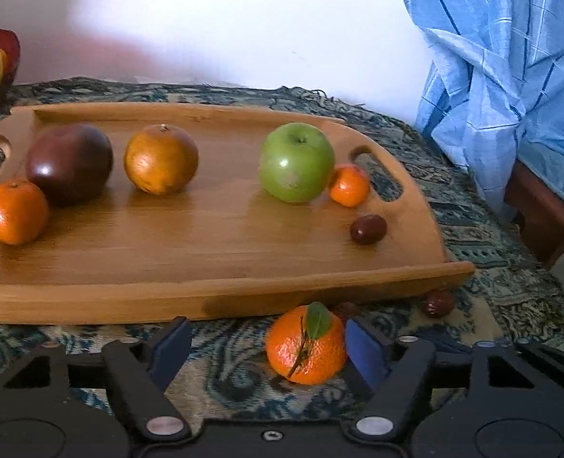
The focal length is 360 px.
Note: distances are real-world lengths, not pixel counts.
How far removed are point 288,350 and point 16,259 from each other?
0.168 m

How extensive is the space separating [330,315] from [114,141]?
25.2cm

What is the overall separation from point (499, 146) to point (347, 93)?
13.06 inches

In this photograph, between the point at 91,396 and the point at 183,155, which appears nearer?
the point at 91,396

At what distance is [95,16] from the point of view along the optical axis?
1.552 ft

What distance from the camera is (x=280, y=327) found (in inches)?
6.62

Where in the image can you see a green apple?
[296,161]

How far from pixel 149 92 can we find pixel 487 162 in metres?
0.538

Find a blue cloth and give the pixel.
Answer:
[513,53]

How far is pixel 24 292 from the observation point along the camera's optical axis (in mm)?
138

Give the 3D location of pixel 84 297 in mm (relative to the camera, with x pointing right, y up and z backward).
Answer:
(-93, -32, -148)

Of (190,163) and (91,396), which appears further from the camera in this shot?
(190,163)

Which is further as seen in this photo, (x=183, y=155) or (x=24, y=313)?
(x=183, y=155)

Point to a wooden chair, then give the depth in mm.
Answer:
(561,217), 440 mm

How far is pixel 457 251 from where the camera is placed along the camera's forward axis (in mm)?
304

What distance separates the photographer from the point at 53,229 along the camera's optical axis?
0.649 ft

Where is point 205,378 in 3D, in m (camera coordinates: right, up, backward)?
(-0.037, -0.074, -0.163)

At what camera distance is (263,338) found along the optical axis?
7.31 inches

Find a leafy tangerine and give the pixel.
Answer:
(305, 344)

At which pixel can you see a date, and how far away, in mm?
(368, 229), 250 mm

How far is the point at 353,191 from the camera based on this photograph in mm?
279

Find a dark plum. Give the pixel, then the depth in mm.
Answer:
(69,163), 198 mm

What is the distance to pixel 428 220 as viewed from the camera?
10.40 inches
